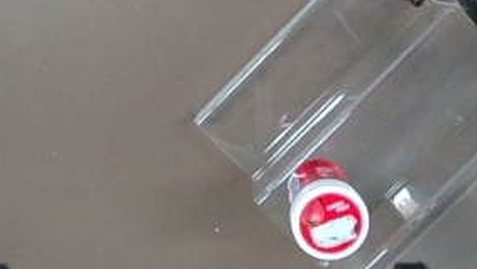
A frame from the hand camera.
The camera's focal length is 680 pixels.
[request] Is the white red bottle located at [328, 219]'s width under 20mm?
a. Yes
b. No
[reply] b.
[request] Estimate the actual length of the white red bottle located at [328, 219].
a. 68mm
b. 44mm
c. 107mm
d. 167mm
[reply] a.
